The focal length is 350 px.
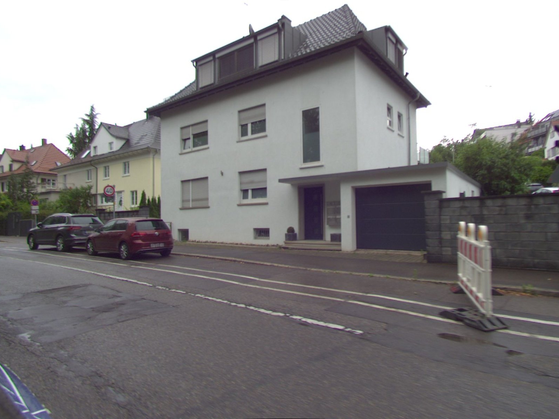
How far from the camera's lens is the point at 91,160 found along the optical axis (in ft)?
123

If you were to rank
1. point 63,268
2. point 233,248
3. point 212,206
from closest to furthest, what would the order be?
point 63,268 < point 233,248 < point 212,206

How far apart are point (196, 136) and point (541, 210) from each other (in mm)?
19161

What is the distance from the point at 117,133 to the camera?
124 ft

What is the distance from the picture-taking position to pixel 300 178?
523 inches

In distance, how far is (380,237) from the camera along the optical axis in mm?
11909

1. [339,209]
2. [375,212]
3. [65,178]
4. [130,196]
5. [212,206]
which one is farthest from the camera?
[65,178]

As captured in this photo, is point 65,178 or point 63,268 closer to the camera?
point 63,268

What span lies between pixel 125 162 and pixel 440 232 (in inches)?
1241

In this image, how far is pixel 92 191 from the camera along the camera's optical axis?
3756 centimetres

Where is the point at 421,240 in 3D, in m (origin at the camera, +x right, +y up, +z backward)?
(4.54, -0.97, -11.03)

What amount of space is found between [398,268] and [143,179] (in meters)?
28.2

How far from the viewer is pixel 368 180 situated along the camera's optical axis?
38.8ft

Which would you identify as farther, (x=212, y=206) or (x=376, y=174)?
(x=212, y=206)

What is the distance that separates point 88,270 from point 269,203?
7673 mm

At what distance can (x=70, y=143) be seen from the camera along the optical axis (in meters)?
69.6

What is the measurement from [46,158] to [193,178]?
137 ft

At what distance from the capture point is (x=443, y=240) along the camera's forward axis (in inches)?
357

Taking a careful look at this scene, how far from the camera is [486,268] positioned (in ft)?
15.5

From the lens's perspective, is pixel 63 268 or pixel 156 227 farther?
pixel 156 227

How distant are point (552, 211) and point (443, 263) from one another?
261cm

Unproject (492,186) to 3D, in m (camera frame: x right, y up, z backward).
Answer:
(9.73, 1.01, -15.68)

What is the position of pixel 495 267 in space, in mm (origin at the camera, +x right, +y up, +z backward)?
(2860, -750, -4542)
